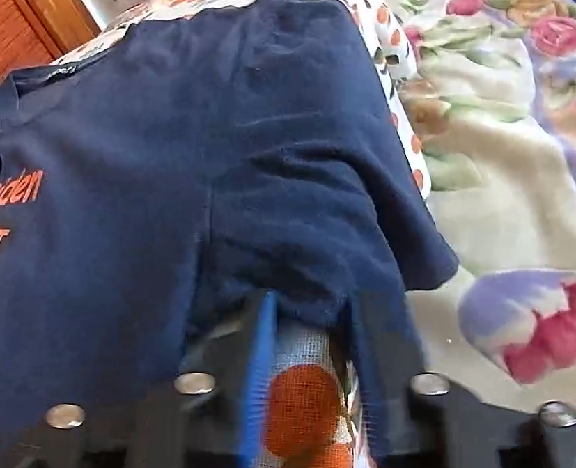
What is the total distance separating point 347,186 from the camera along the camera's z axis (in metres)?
0.142

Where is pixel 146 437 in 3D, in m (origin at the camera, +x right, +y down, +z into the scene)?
(-0.024, 0.035, 0.065)

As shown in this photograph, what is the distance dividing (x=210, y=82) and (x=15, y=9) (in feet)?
4.629

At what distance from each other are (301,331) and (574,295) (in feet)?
1.029

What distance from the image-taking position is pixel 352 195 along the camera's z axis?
5.53 inches

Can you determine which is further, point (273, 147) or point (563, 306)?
point (563, 306)

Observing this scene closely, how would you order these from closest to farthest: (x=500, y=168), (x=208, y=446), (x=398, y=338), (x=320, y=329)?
(x=208, y=446)
(x=398, y=338)
(x=320, y=329)
(x=500, y=168)

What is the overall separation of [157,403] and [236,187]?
3.87 inches

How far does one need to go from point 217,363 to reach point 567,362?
12.53 inches

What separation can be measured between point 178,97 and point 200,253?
111 millimetres

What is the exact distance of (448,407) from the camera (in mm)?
70

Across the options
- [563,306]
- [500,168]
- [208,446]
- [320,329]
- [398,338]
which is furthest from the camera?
[500,168]

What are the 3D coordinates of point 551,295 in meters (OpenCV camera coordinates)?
(0.228, 0.059, 0.324)

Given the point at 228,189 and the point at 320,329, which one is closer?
the point at 320,329

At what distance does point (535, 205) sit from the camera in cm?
38.3

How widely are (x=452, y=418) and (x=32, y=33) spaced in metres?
1.599

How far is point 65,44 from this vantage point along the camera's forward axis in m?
1.319

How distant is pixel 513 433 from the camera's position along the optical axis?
6.6 cm

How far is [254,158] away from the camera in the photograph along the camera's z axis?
0.542 feet

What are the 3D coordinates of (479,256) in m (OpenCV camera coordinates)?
(0.176, 0.024, 0.371)

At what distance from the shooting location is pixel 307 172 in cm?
14.8

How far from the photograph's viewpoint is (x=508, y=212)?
38.7cm

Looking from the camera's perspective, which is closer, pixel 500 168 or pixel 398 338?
pixel 398 338
